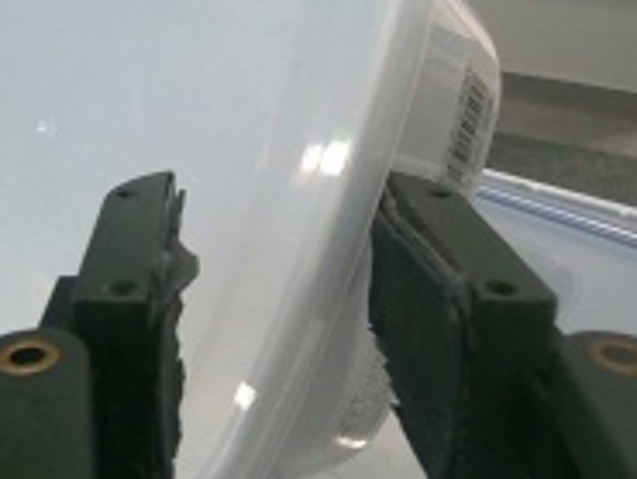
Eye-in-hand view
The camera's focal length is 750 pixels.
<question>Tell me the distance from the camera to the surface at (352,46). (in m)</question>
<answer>roughly 0.102 m</answer>
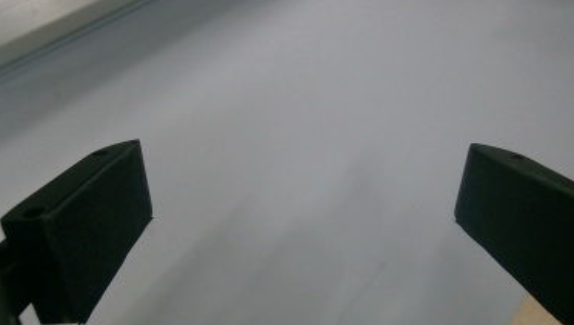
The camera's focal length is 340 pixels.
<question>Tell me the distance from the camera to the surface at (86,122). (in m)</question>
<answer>roughly 0.154 m</answer>
